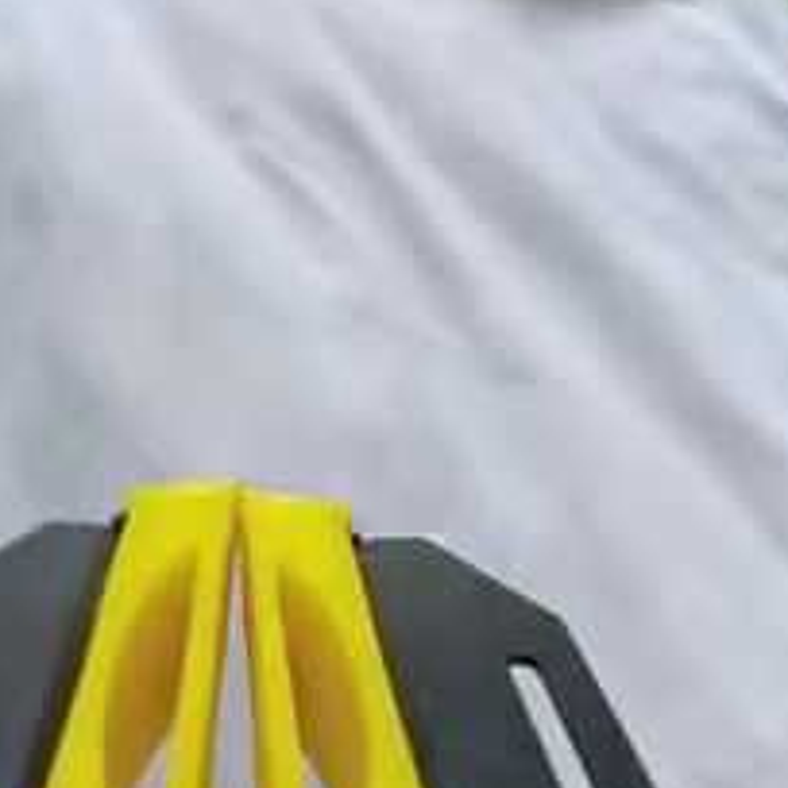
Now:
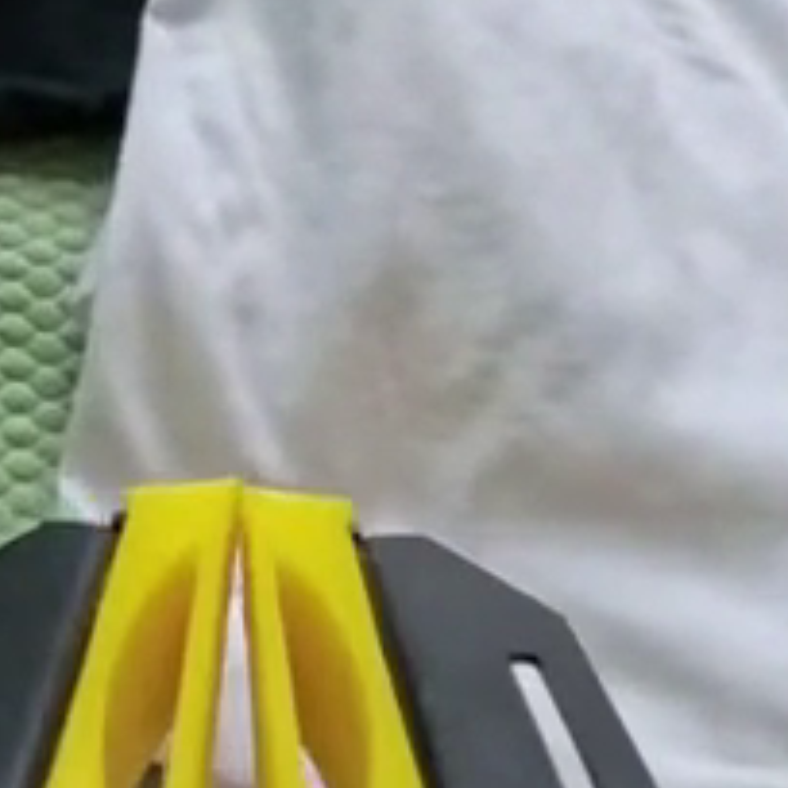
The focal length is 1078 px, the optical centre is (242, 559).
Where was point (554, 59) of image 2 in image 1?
[334, 432]
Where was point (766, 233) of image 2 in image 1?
[576, 553]
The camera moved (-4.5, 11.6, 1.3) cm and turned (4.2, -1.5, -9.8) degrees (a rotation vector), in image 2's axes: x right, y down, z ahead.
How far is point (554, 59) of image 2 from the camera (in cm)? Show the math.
In image 1: (334, 432)
Lens distortion: too large to triangulate
Depth ≈ 24.4 cm
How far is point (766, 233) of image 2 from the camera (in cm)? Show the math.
In image 1: (576, 553)
Lens distortion: too large to triangulate
Depth ≈ 25.1 cm
